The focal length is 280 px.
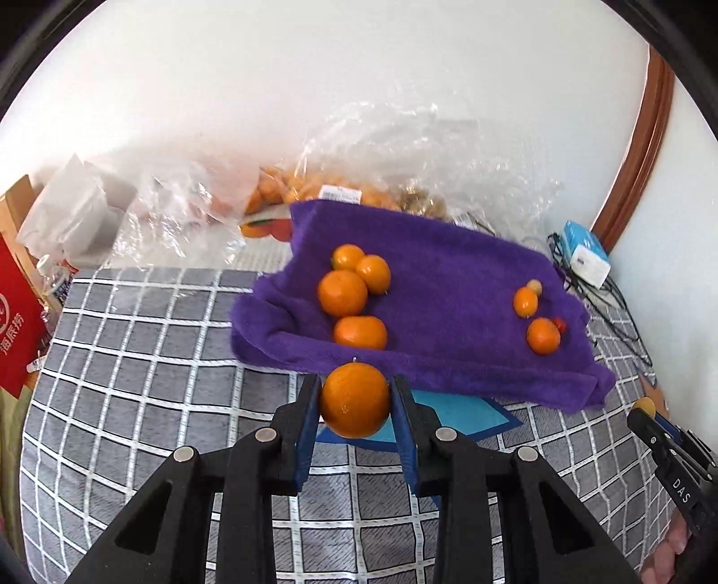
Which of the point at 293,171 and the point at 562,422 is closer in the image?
the point at 562,422

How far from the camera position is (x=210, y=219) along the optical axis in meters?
0.266

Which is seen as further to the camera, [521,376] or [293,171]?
[293,171]

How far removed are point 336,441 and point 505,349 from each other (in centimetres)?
18.7

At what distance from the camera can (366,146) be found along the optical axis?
0.348 m

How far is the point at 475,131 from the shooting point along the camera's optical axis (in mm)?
346

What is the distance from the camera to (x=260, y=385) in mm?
198

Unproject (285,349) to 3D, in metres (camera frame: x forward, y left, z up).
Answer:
(0.184, 0.048, -0.026)

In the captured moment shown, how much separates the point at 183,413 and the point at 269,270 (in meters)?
0.168

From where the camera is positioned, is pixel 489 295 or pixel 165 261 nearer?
pixel 165 261

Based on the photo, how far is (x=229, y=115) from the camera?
1.061 ft

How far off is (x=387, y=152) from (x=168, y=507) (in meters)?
0.429

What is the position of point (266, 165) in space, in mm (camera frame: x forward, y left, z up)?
(392, 145, 240)

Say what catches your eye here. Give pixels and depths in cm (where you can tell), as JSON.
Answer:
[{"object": "purple towel", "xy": [449, 278], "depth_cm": 30.6}, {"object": "red carton", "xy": [17, 324]}, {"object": "orange mandarin", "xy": [355, 399], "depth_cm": 10.5}]

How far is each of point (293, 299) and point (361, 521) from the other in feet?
0.545

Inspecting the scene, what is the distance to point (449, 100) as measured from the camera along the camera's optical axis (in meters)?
0.322

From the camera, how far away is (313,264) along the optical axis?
25.2 centimetres

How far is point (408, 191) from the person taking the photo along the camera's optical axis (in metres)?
0.378
